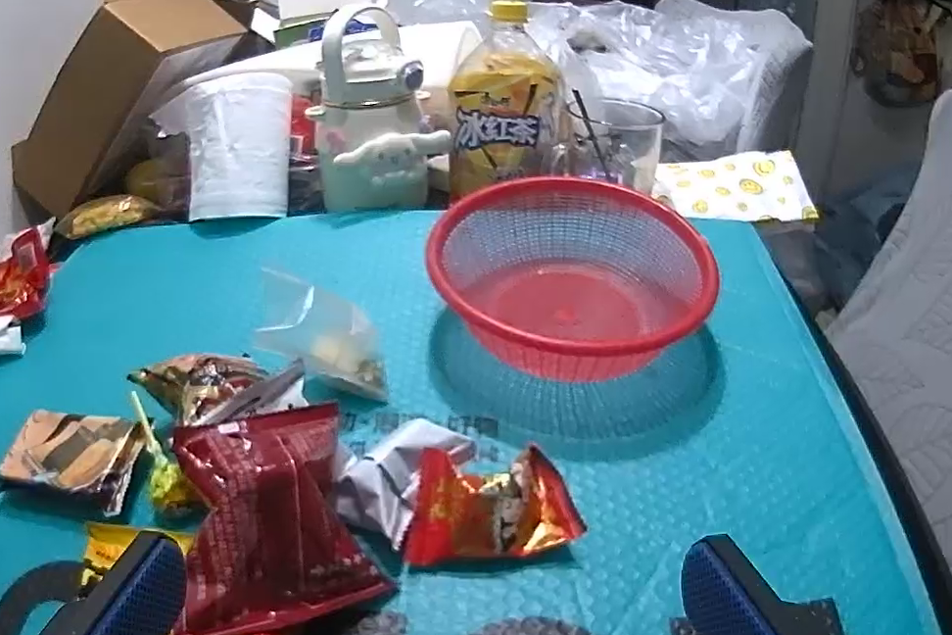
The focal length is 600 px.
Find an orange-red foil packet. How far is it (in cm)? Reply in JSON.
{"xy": [515, 512], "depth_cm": 25.9}
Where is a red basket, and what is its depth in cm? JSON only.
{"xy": [575, 278], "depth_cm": 42.5}
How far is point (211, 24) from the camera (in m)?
0.57
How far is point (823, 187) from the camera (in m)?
1.71
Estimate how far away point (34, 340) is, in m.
0.41
